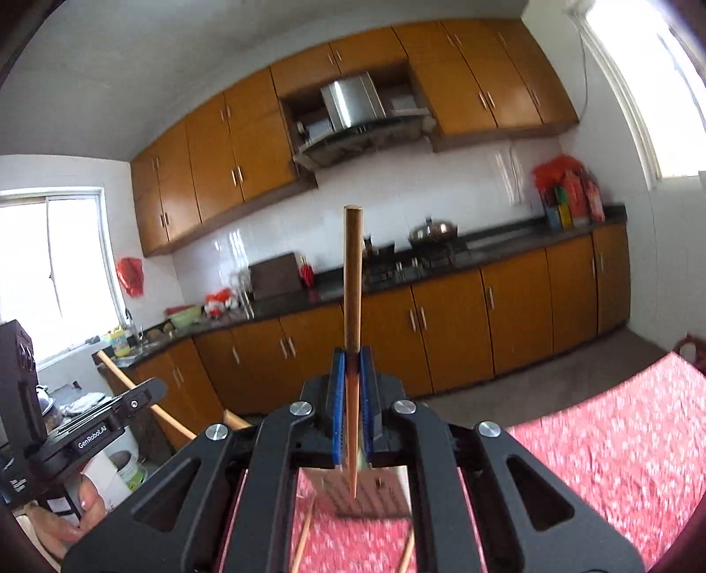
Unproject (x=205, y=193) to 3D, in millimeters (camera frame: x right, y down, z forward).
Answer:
(-1053, -671, 1675)

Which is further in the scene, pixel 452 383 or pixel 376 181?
pixel 376 181

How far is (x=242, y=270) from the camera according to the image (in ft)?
6.700

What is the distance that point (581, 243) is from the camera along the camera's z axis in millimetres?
1132

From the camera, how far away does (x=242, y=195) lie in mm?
1632

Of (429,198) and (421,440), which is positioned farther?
(429,198)

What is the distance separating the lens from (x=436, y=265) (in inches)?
56.61

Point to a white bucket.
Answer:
[128, 472]

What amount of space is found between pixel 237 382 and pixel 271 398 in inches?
10.64

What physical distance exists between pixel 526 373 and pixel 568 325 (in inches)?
15.42

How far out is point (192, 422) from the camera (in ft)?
4.688

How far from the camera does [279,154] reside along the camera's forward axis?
1.535 metres

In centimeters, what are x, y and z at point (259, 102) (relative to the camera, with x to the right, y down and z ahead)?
(-63.7, -126.0, 148.2)

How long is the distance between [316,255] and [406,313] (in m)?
0.902

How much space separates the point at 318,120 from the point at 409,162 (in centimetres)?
77.2

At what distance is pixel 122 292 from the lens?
1.617 meters

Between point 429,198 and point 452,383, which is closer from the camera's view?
point 452,383

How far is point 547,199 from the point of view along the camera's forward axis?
1.513 meters
